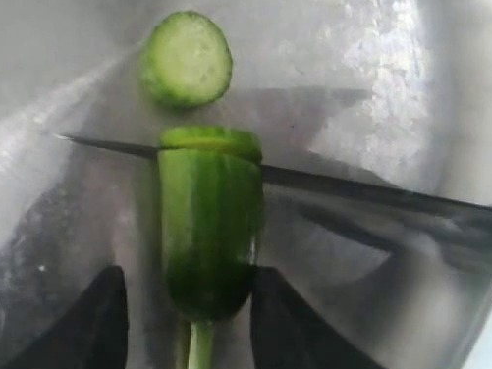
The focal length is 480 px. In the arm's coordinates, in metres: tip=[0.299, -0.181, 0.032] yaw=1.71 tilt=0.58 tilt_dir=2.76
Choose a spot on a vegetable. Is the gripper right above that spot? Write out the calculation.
Vegetable: pixel (207, 234)
Going straight down, the gripper lands at: (188, 302)
Error right in the image ≈ -0.001 m
Error up in the image ≈ 0.017 m
Image right, in the arm's axes = (cos(yaw), sin(yaw)) = (cos(1.71), sin(1.71)) = (-0.139, 0.990)
Image up, in the arm's axes = (-sin(yaw), cos(yaw)) = (-0.990, -0.139)
Move = error right × image right + error up × image up = -0.001 × (-0.139, 0.990) + 0.017 × (-0.990, -0.139) = (-0.017, -0.003) m
Goal = tip + move = (0.299, -0.181) + (-0.017, -0.003) = (0.282, -0.184) m
Distance to move = √((-0.017)² + (-0.003)²) = 0.017 m
Lined up (within 0.02 m)? 0.017 < 0.02, so yes
